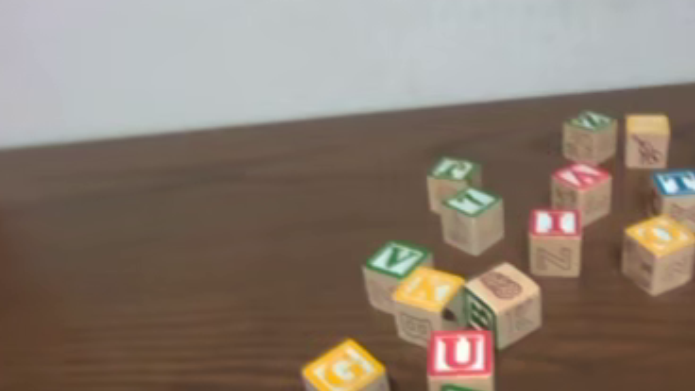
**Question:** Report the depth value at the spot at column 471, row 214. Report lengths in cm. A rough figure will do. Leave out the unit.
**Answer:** 38

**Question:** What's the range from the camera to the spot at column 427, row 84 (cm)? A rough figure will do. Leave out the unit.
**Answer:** 60

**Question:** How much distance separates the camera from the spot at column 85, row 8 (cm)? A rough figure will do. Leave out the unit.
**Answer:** 61

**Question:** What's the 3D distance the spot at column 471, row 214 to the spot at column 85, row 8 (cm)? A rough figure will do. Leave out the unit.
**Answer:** 43

